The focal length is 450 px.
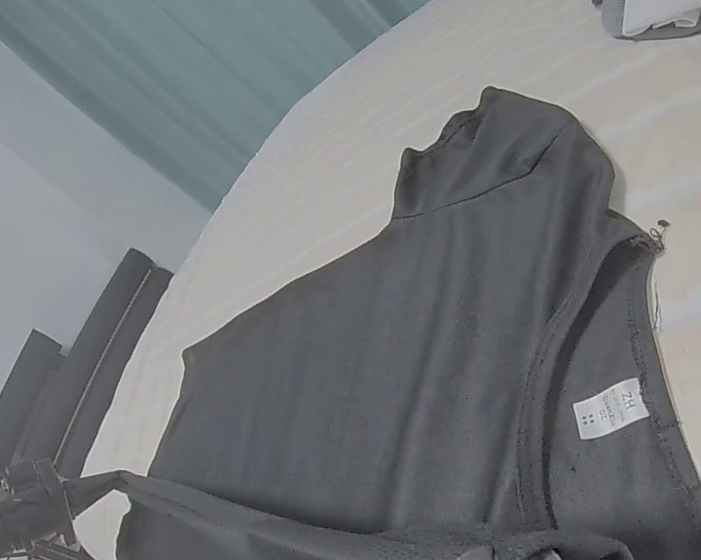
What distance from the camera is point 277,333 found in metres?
0.457

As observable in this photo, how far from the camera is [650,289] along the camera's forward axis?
0.585ft

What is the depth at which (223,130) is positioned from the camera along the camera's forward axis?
2302 millimetres

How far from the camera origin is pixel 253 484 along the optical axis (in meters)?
0.330

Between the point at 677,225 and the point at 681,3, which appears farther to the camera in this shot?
the point at 681,3

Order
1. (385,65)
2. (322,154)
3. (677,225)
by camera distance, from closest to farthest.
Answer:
(677,225)
(322,154)
(385,65)

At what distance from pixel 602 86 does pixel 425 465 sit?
0.307 meters

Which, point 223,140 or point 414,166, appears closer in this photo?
point 414,166

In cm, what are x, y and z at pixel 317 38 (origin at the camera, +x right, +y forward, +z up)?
(-17.3, 174.8, 96.1)

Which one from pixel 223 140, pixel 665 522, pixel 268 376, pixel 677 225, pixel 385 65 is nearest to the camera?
pixel 665 522

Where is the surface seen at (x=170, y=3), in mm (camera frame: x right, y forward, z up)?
(-839, 1822, 1176)

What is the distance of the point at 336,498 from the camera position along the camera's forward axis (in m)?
0.257

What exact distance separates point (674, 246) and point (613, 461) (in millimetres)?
112

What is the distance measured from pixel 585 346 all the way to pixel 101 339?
2.523 meters

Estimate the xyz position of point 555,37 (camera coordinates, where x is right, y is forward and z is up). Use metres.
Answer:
(0.205, 0.422, 0.271)

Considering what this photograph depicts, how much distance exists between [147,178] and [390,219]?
2.551 meters

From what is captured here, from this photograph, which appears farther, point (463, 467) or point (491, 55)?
point (491, 55)

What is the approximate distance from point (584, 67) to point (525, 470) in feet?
1.128

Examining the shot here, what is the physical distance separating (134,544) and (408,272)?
1.452 ft

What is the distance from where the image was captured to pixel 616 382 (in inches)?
6.46

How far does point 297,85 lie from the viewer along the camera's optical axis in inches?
77.02

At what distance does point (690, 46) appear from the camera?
253 millimetres

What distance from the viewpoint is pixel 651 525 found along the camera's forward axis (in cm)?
11.9
